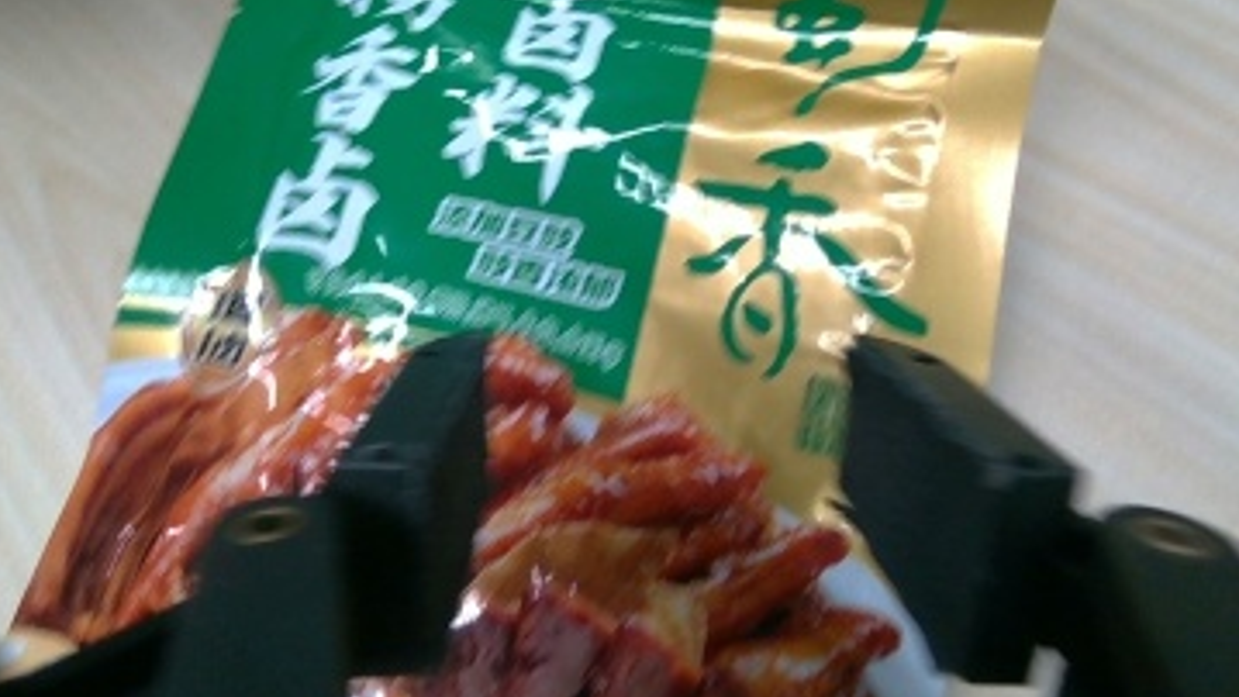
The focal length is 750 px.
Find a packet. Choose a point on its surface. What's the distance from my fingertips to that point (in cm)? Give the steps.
Where the fingertips would meet: pixel (652, 374), depth: about 11.2 cm
Packet: pixel (626, 139), depth: about 15.2 cm
Ahead = object depth - fingertip depth = 15.2 - 11.2 = 4.0 cm
Right of the fingertips: about -0.2 cm
Down from the fingertips: about -4.5 cm
Straight-line distance = sqrt(ahead^2 + right^2 + down^2) = sqrt(4.0^2 + (-0.2)^2 + (-4.5)^2) = 6.0 cm
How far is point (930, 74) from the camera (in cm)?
15.0
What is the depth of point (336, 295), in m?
0.15
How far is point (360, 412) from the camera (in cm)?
14.0
